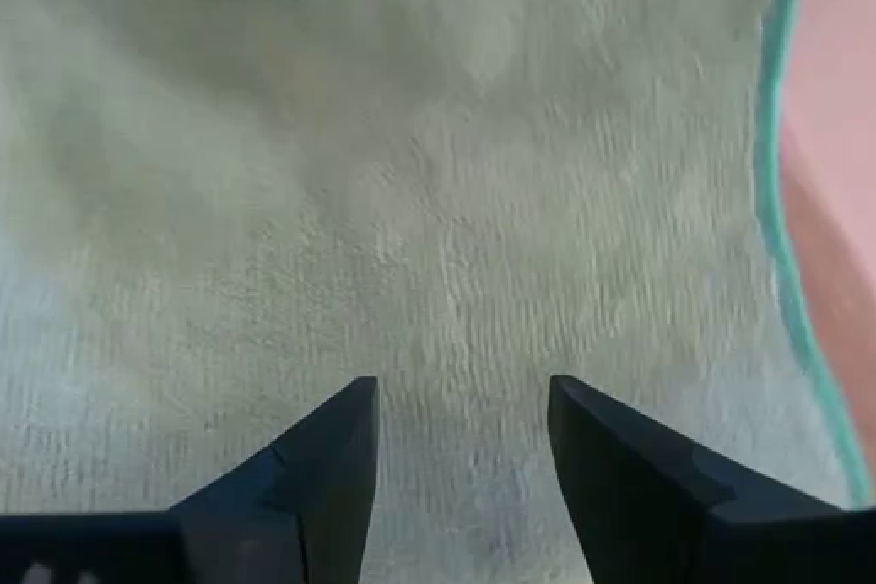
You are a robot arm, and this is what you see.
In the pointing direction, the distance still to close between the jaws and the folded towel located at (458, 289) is 0.04m.
